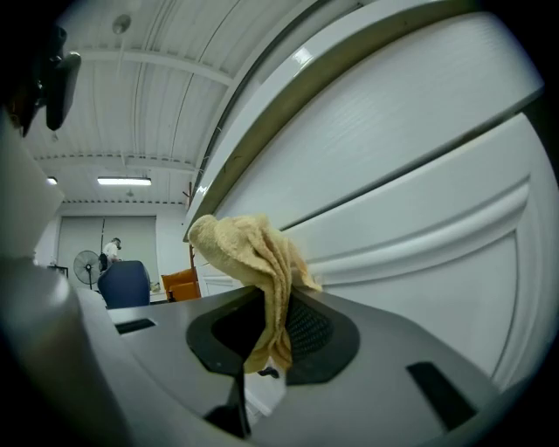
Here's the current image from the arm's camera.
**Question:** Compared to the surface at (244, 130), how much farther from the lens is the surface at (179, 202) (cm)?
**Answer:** 356.3

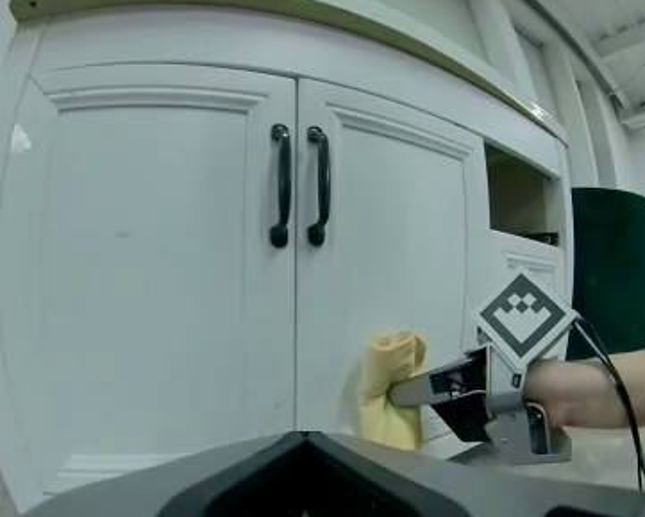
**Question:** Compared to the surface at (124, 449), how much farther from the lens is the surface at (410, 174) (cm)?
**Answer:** 14.4

